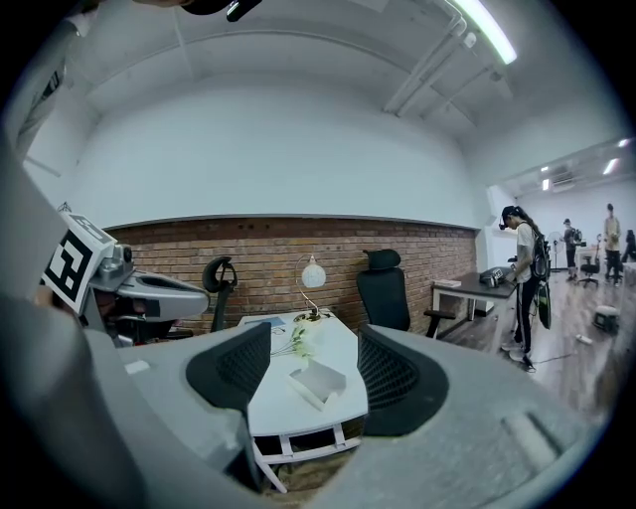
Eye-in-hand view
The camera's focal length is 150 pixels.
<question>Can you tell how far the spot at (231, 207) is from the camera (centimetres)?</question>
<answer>It's 88.0 centimetres away.</answer>
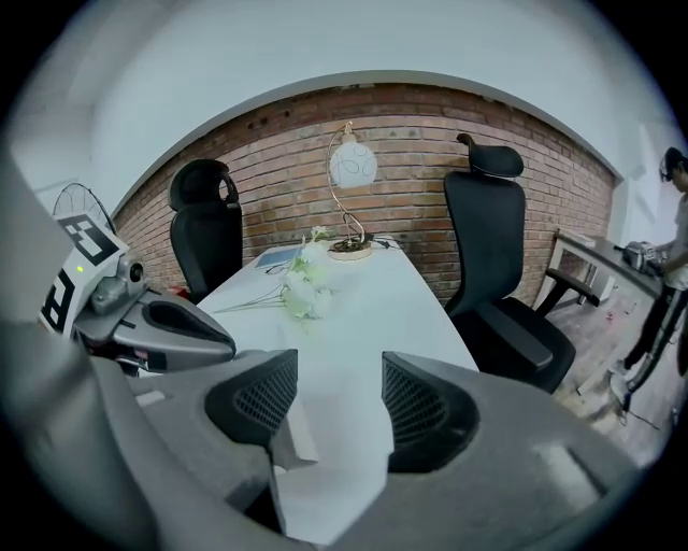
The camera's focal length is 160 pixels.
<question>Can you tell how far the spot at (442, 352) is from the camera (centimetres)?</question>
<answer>It's 18.8 centimetres away.</answer>
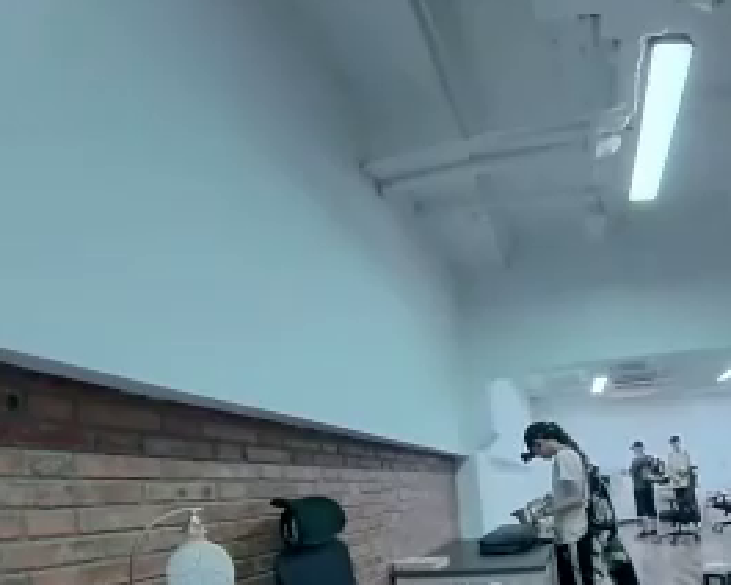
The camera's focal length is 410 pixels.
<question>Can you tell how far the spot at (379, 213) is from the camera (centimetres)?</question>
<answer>It's 241.8 centimetres away.</answer>
